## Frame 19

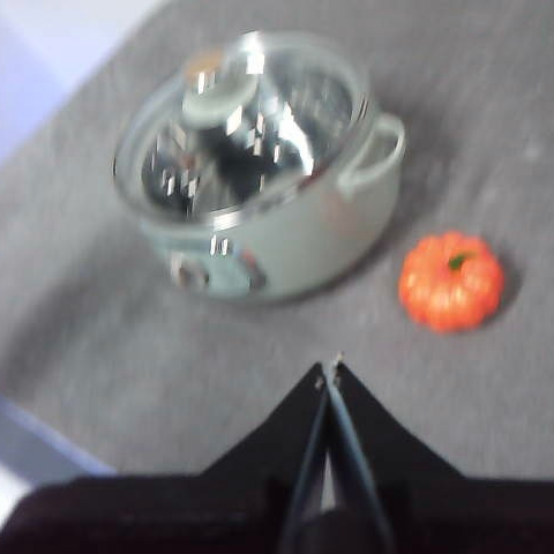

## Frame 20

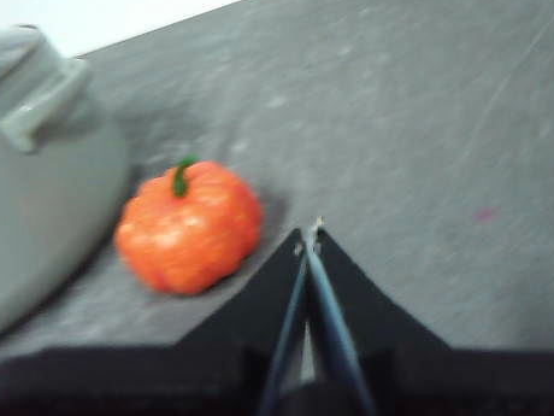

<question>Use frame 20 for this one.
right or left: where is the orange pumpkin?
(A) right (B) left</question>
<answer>B</answer>
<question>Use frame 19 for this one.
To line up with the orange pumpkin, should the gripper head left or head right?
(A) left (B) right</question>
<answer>B</answer>
